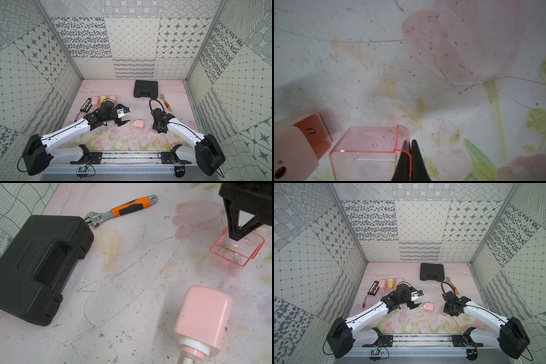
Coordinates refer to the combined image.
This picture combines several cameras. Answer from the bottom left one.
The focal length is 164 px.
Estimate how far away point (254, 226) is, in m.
0.211
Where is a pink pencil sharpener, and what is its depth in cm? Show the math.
Location: (228, 260)
Endpoints: (217, 239), (250, 259)
Span in pixels = √((250 − 217)² + (259 − 239)²) = 39 px
Physical span ≈ 6.4 cm
Depth = focal length × physical span ÷ span in pixels = 164 × 6.4 ÷ 39 = 26.9 cm
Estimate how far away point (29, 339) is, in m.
0.347
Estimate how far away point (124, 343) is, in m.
0.281
